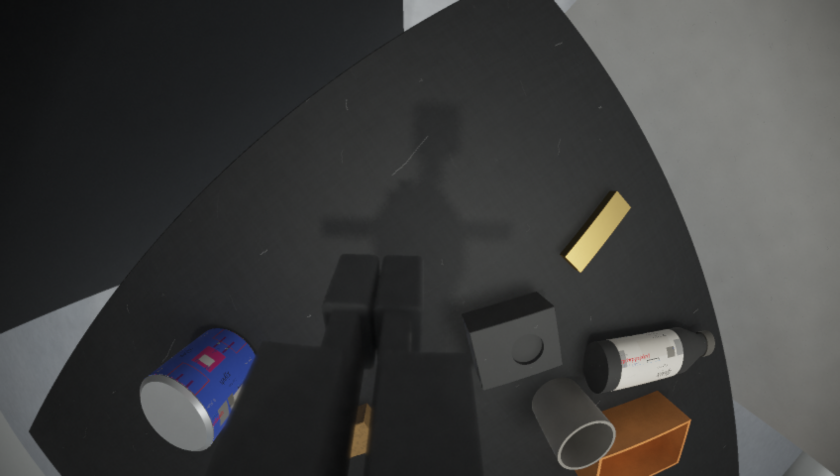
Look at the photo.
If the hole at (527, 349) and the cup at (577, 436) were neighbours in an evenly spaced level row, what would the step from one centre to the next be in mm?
102 millimeters
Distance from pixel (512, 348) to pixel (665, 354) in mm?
164 millimeters
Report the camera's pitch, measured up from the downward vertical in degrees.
8 deg
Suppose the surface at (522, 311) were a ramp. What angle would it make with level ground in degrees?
89 deg
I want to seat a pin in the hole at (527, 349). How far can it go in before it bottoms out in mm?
5 millimeters
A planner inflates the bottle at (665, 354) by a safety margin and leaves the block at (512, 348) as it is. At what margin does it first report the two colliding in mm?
46 millimeters
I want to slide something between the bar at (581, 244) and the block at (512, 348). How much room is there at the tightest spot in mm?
39 millimeters
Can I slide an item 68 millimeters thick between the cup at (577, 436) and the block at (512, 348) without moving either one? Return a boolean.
false
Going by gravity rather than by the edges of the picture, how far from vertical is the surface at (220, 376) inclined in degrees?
0 deg
